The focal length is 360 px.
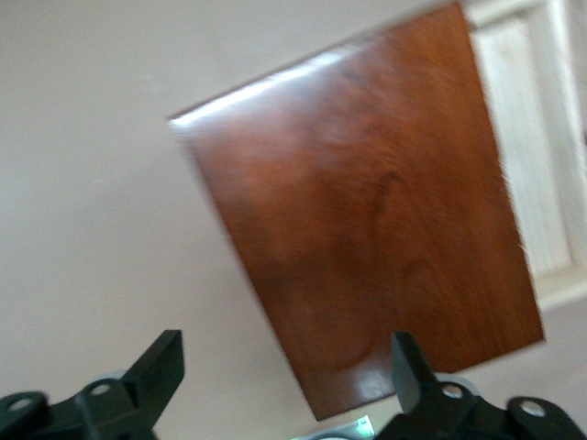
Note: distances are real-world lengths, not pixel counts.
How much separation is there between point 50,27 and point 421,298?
56.2 cm

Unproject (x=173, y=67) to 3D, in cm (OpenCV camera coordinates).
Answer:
(-16.5, -21.1, 47.6)

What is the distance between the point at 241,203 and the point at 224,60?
260 mm

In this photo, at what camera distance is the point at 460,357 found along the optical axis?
1.215ft

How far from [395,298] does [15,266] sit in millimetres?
569

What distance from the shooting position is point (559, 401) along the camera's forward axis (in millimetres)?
641

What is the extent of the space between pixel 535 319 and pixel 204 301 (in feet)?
1.455

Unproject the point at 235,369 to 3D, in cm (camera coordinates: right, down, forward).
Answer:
(-10.4, 24.9, 60.5)

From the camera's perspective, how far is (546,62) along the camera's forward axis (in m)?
0.481

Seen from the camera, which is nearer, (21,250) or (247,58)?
(247,58)

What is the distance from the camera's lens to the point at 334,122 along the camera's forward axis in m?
0.302

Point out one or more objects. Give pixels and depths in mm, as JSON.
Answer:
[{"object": "box", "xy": [368, 239], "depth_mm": 331}]

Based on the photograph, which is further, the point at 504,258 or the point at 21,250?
the point at 21,250

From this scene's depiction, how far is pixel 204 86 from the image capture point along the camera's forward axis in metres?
0.483

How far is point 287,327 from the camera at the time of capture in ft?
1.159

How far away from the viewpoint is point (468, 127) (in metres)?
0.307

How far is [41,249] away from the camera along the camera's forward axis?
539mm

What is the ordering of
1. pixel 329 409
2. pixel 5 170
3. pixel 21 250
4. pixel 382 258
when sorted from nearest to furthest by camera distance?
1. pixel 382 258
2. pixel 329 409
3. pixel 5 170
4. pixel 21 250
